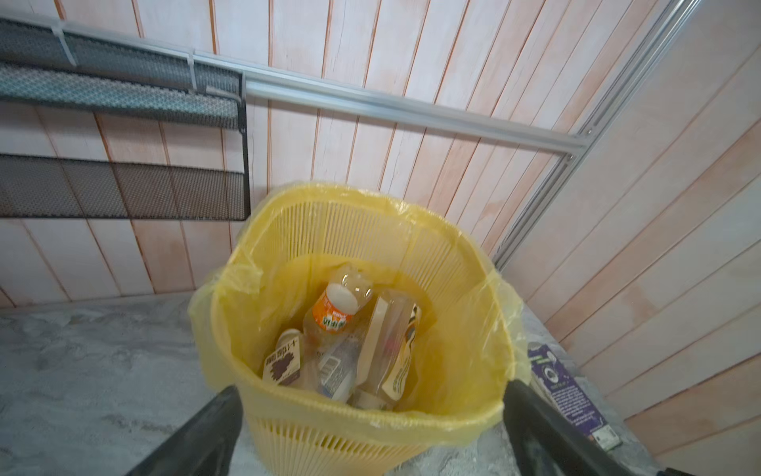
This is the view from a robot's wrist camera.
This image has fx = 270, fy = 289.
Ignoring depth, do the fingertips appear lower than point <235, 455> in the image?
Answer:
No.
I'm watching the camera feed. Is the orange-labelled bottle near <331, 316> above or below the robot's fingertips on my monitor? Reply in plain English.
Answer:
In the picture, the orange-labelled bottle near <331, 316> is above the robot's fingertips.
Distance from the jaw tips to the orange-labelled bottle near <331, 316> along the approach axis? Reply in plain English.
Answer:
Along the gripper's pointing direction, the orange-labelled bottle near <331, 316> lies ahead of the fingertips by 23.6 cm.
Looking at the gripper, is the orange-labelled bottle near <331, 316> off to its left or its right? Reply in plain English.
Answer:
Relative to my fingers, the orange-labelled bottle near <331, 316> is on my left.
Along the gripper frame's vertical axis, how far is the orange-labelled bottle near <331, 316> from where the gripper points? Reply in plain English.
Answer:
In the tool frame, the vertical correction needed to align with the orange-labelled bottle near <331, 316> is 16.6 cm down.
